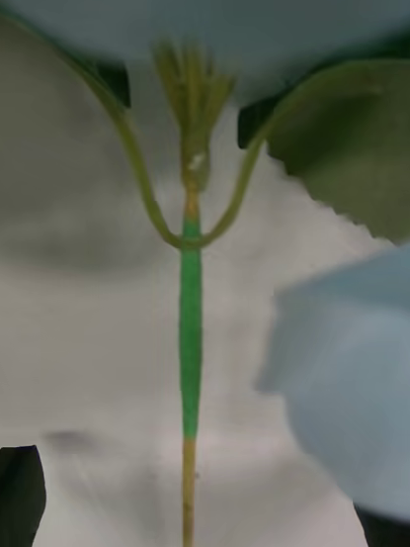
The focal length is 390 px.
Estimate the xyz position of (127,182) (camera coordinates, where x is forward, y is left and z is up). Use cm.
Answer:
(9.0, 1.8, 2.1)

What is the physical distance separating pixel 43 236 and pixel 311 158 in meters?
0.066

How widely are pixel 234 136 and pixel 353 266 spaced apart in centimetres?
4.3

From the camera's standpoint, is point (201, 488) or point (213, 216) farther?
point (201, 488)

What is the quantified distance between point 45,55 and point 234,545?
0.477ft

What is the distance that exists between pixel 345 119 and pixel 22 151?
7.4cm

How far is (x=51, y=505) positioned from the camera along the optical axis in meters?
0.117

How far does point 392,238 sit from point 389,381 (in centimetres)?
3.9

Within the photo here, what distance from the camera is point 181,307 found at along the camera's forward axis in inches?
3.92

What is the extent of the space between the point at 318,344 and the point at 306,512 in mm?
56

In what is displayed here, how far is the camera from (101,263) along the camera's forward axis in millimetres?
96

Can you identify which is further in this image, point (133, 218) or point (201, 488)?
point (201, 488)

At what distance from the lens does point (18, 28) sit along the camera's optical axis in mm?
80

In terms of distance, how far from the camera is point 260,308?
3.93 inches

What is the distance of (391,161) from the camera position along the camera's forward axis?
0.090 metres

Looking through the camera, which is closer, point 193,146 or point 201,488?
point 193,146

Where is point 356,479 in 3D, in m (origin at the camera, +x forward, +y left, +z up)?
(0.115, -0.044, -0.060)

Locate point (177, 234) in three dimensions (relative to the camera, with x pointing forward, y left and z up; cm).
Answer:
(9.5, 0.7, 0.9)

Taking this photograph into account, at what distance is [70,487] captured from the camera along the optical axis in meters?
0.115

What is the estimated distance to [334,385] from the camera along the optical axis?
10.8cm

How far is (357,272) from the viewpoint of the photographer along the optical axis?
0.099 m
